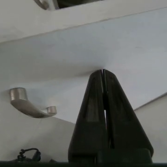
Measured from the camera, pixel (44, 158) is 83 cm away.
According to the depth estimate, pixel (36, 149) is 84 cm from the camera.
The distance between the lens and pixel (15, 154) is 86 cm.
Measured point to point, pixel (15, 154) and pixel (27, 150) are 8 cm apart.
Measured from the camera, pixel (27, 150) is 84 cm away.
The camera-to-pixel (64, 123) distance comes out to 86 cm.
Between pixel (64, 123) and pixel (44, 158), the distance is 21 cm.
